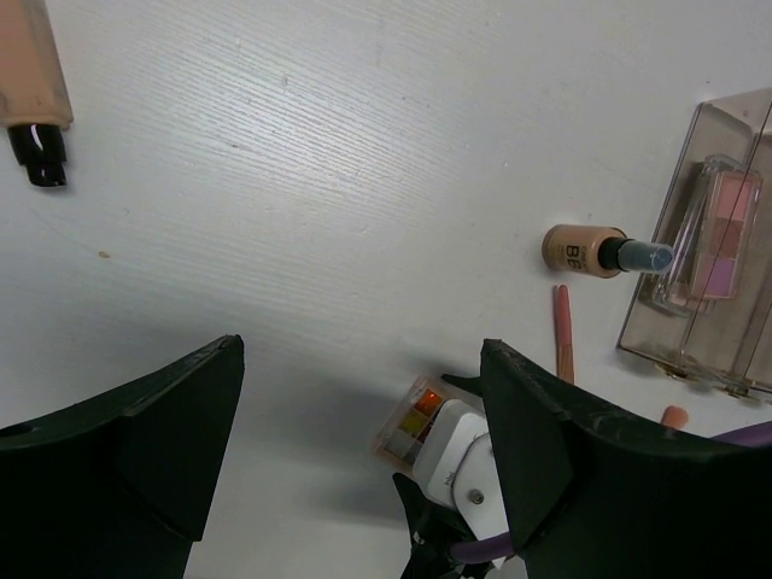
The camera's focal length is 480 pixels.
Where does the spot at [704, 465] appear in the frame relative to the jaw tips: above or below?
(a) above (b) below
b
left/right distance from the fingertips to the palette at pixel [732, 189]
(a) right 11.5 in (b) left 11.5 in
a
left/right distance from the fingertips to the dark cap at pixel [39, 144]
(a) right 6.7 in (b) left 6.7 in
b
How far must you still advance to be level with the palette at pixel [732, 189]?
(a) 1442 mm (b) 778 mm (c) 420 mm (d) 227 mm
d
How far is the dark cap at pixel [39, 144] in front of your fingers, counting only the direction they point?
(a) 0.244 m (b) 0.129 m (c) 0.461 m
b
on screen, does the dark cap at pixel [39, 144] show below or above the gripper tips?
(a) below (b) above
b
